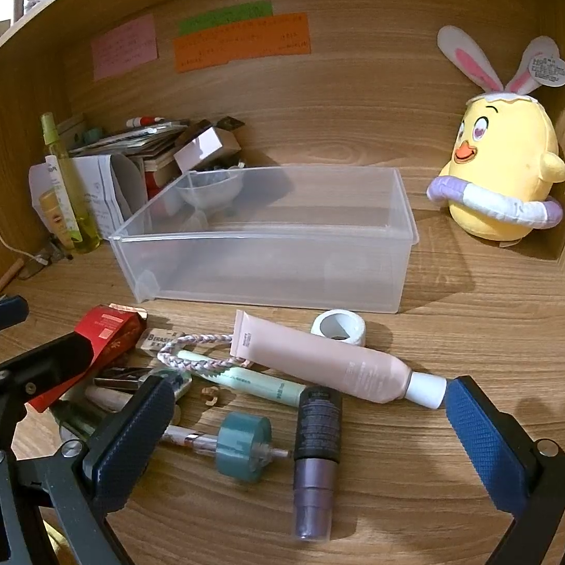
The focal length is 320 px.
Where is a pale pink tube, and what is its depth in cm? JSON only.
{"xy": [371, 375], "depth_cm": 19.1}
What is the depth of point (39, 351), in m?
0.094
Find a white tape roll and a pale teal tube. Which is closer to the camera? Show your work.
White tape roll: pixel (341, 325), depth ≈ 23.4 cm
Pale teal tube: pixel (241, 379), depth ≈ 20.4 cm
Comparison: 20.4 < 23.4
Answer: pale teal tube
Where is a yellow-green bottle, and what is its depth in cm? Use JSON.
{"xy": [68, 187], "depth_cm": 33.6}
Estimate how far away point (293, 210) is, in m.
0.382
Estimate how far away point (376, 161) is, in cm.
43.2
